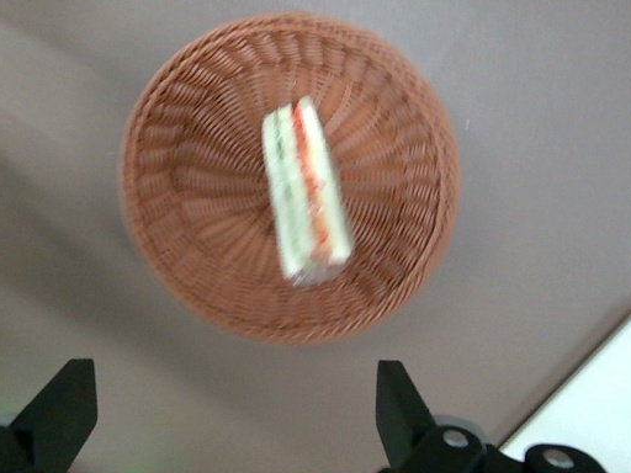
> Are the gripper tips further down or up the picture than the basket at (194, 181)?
Down
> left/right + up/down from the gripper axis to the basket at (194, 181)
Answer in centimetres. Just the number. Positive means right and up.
(-6.5, 3.2)
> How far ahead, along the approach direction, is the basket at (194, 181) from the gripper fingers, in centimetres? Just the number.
31.1
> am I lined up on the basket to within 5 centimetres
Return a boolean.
False
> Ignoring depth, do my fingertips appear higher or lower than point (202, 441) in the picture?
Higher
